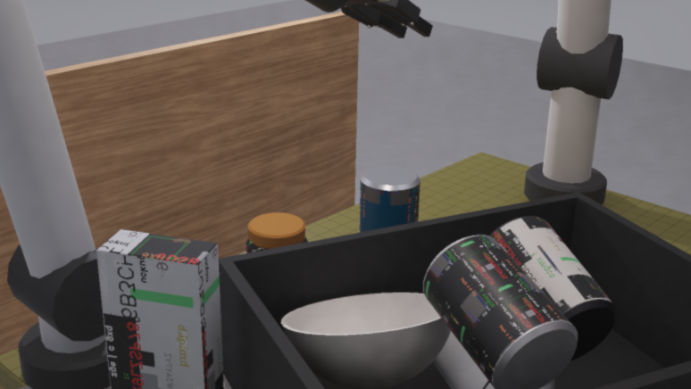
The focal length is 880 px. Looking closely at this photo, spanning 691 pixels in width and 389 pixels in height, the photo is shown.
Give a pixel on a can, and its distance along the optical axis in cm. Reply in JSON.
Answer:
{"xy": [499, 315], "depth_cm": 63.8}

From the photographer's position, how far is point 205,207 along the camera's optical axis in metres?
1.371

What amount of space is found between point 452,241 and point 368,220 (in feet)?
0.399

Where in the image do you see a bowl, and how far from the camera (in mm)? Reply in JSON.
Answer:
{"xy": [368, 350], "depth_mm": 693}

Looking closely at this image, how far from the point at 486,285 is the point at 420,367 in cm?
11.0

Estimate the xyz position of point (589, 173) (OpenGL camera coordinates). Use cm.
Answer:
(33.2, 2.9, -120.0)

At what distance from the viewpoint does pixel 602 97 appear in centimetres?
114.1

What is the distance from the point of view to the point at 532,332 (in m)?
0.622

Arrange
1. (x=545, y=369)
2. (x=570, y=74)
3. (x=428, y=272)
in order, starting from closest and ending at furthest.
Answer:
(x=545, y=369), (x=428, y=272), (x=570, y=74)

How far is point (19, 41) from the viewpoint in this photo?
0.667m

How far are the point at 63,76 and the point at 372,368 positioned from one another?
25.19 inches

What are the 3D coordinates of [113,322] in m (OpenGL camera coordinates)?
(-0.189, -0.105, -0.716)

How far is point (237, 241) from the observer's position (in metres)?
1.445

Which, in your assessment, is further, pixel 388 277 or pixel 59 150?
pixel 388 277

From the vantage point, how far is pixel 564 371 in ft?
2.747

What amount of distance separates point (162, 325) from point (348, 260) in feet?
0.662

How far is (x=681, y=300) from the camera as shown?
31.96 inches

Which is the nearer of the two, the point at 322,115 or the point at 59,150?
the point at 59,150

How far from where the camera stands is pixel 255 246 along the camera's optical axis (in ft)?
2.750
